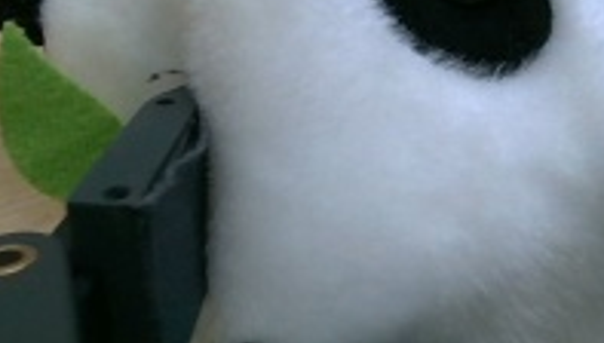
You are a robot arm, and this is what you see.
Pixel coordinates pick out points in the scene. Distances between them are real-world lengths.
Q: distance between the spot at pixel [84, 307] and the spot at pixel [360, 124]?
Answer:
36 millimetres
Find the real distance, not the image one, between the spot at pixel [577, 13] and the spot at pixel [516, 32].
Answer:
8 millimetres
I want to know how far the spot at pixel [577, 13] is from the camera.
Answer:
79 millimetres
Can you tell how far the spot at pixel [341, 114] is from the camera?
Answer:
79 millimetres
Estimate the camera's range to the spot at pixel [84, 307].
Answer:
70 millimetres
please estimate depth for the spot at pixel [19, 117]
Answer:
117 millimetres
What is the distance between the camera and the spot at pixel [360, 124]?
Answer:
79 millimetres
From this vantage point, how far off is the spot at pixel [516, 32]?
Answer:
79 millimetres
